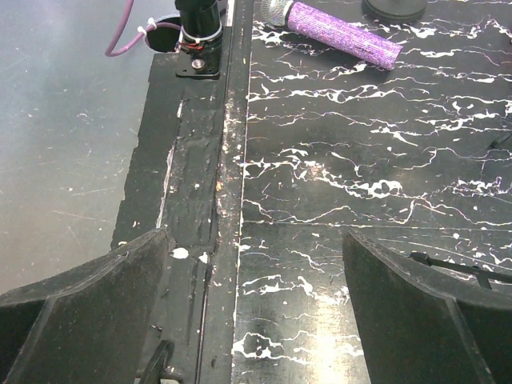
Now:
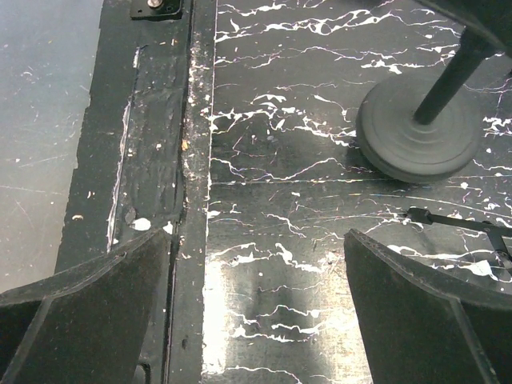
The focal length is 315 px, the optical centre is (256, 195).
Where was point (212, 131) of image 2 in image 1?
[244, 176]
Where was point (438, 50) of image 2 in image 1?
[433, 123]
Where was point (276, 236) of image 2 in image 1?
[298, 270]
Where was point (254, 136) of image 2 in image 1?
[280, 183]
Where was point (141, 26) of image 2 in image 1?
[184, 83]
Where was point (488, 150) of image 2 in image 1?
[474, 208]
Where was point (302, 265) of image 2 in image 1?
[321, 296]
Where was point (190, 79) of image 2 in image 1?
[225, 130]
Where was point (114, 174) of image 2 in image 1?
[157, 207]
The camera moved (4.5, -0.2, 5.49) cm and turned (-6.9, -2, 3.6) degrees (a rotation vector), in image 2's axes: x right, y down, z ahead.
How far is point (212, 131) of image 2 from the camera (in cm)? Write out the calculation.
Same point in image 1: (244, 176)
Lens distortion: small
With the camera's turn undone = (244, 176) rotated by (6.9, 2, -3.6) degrees = (253, 138)
Parallax in x = 253 - 212 = 41 px
Pixels from centre = 253 - 256 = -3 px
Depth = (focal length * move right - pixels from centre * move ahead) / parallax = (315 * 4.5 - (-3) * 5.49) / 41 = (1417.5 - (-16.47)) / 41 = 1433.97 / 41 = 35.0 cm
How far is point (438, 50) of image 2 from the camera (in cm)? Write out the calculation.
Same point in image 1: (433, 123)
Lens distortion: small
With the camera's turn undone = (433, 123) rotated by (6.9, 2, -3.6) degrees = (449, 68)
Parallax in y = 68 - 50 = 18 px
Pixels from centre = 68 - 195 = -127 px
Depth = (focal length * move down - pixels from centre * move ahead) / parallax = (315 * (-0.2) - (-127) * 5.49) / 18 = (-63 - (-697.23)) / 18 = 634.23 / 18 = 35.2 cm
